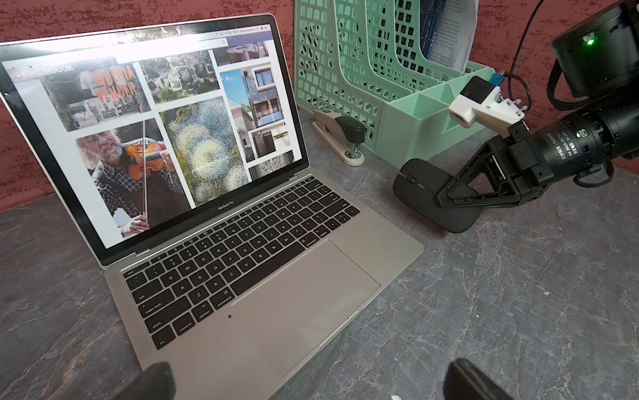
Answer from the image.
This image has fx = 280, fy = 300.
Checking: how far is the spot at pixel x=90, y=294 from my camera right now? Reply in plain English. 287 millimeters from the camera.
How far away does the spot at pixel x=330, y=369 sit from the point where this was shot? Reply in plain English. The spot at pixel x=330, y=369 sits about 251 millimeters away.
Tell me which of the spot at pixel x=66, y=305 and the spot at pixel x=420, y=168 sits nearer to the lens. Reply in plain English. The spot at pixel x=66, y=305 is nearer.
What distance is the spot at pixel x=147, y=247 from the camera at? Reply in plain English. Roughly 327 millimeters.
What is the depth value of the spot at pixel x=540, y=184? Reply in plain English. Approximately 283 millimeters.
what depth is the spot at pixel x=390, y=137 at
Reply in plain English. I'd say 483 millimeters.
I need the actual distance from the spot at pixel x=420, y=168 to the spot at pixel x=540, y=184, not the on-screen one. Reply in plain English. Just about 131 millimeters.
